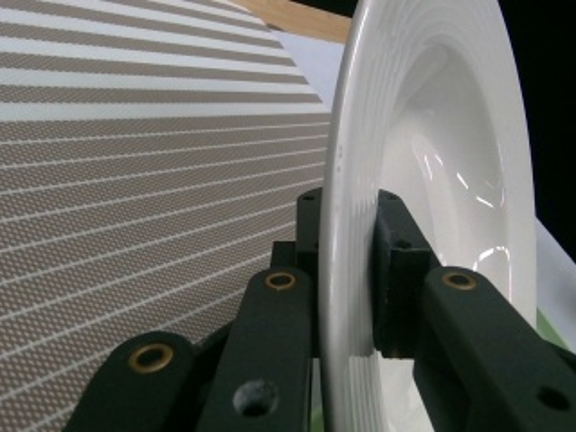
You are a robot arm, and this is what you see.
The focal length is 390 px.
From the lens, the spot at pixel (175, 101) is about 25 centimetres away.
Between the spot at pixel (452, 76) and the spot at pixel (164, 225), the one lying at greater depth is the spot at pixel (164, 225).
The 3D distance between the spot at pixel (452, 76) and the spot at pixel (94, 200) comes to 17 centimetres.
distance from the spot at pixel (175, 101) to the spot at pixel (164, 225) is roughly 9 centimetres
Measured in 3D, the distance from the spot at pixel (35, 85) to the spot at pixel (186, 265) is 12 centimetres.
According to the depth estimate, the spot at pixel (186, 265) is 19 centimetres from the camera.
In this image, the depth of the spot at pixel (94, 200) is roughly 18 centimetres.
